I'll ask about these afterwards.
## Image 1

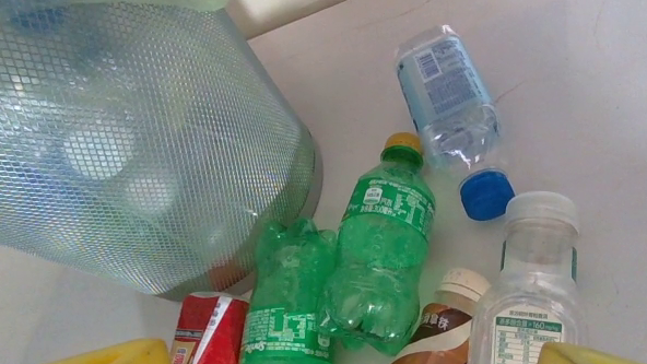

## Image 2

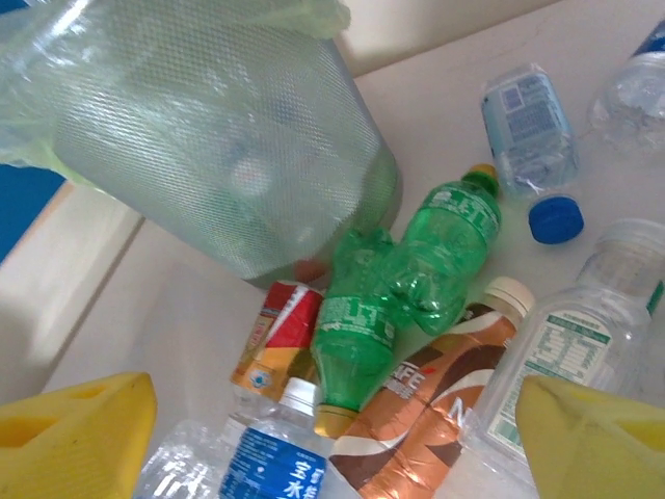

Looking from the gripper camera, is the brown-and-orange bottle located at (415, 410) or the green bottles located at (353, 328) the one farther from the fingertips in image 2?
green bottles

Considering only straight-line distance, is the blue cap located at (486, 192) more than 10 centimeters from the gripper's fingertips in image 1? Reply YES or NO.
YES

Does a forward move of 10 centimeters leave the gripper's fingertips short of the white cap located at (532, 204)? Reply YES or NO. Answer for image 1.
YES

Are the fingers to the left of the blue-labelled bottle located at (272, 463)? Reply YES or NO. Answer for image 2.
NO

